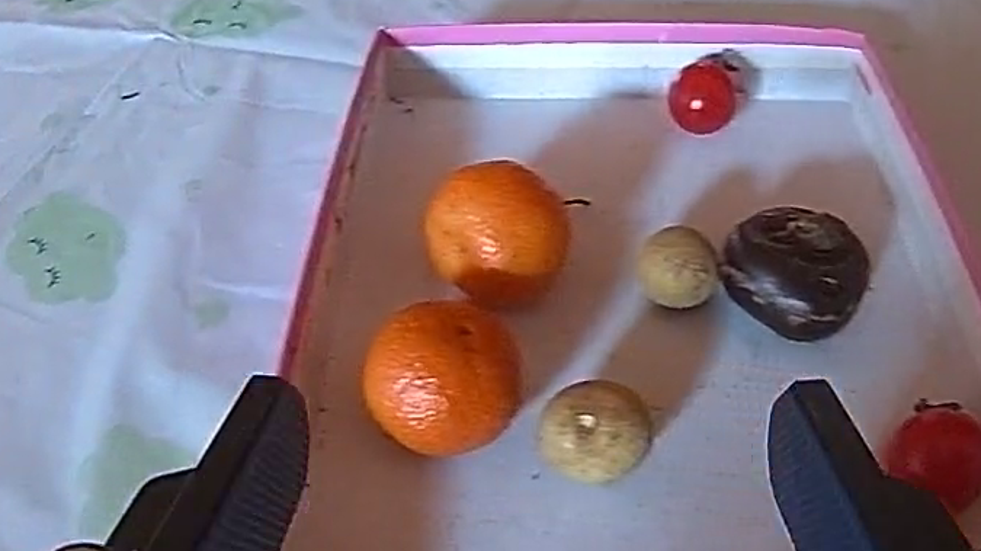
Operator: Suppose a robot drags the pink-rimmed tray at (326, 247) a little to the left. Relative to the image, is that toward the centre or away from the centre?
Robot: away from the centre
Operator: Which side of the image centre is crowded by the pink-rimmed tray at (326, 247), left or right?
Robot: left
